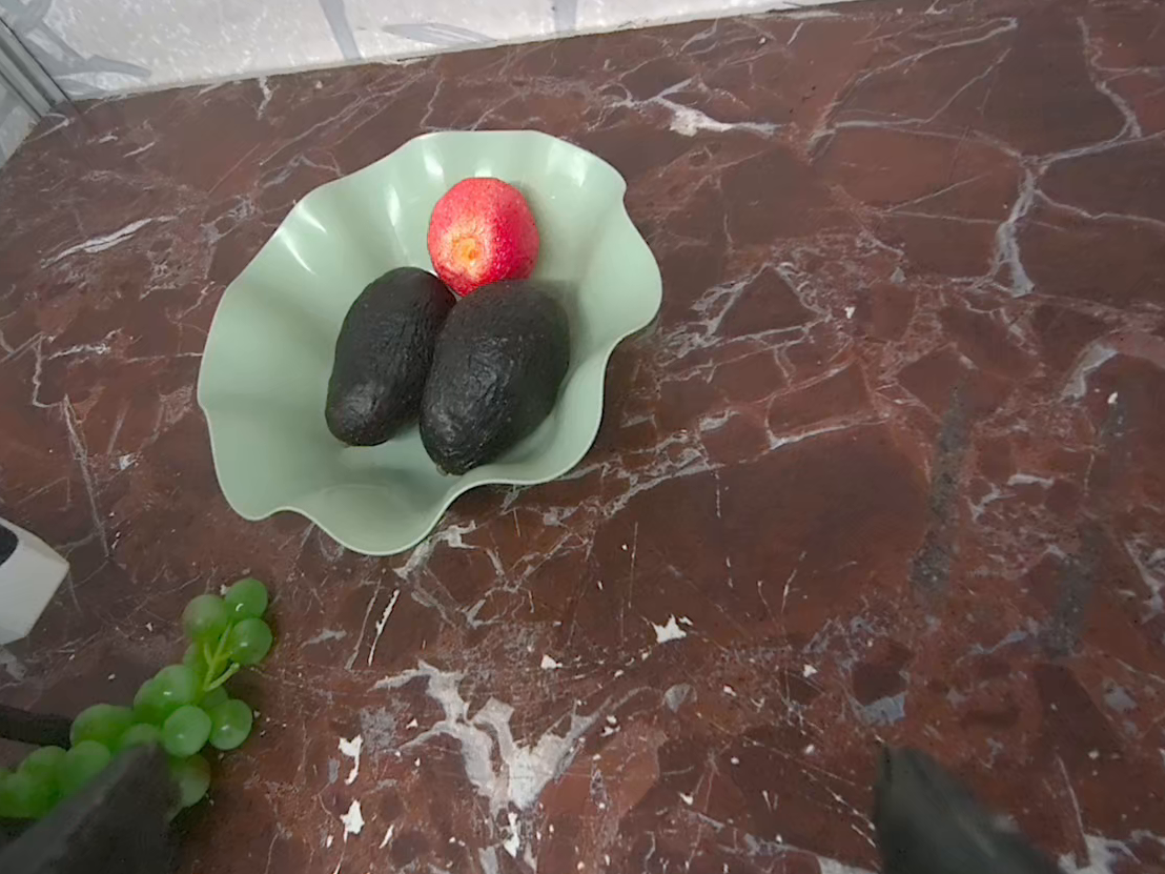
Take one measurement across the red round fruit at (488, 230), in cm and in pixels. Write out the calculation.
Actual size ≈ 5.5 cm
Edges: (428, 247), (535, 218)
Size in the image = √((535 − 428)² + (247 − 218)²) = 111 px
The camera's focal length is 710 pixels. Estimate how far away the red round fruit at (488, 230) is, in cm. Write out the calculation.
Depth = focal length × actual size / size in the image = 710 × 5.5 / 111 = 35.2 cm
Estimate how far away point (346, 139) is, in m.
0.548
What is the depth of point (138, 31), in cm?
69.7
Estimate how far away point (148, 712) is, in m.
0.294
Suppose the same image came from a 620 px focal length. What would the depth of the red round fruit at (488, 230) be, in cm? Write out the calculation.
Depth = focal length × actual size / size in the image = 620 × 5.5 / 111 = 30.7 cm
